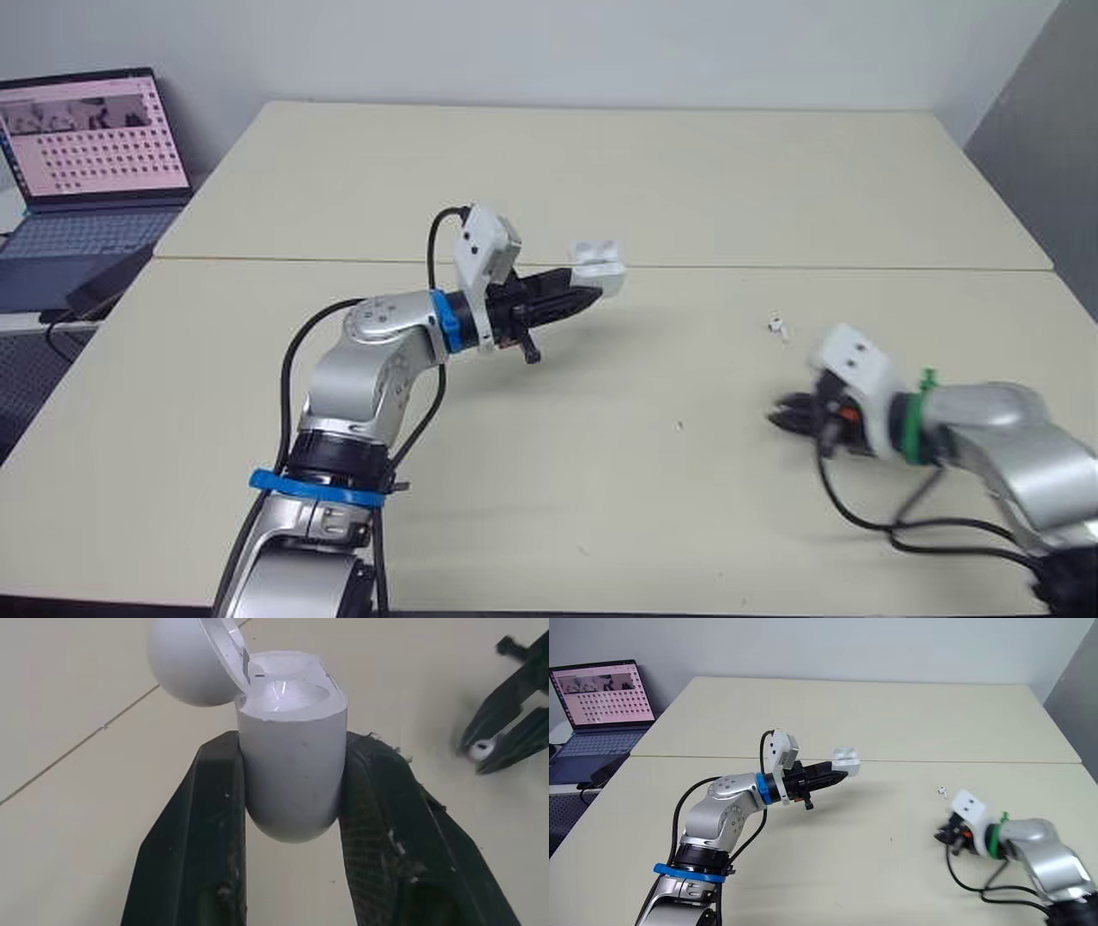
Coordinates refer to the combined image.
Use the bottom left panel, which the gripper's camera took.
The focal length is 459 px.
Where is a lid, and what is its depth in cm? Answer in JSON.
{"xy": [188, 643], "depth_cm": 7.9}
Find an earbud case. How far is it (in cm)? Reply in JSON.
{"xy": [290, 743], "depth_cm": 7.5}
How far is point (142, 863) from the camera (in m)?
0.063
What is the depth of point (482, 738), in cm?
27.8
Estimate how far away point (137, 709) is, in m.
0.305
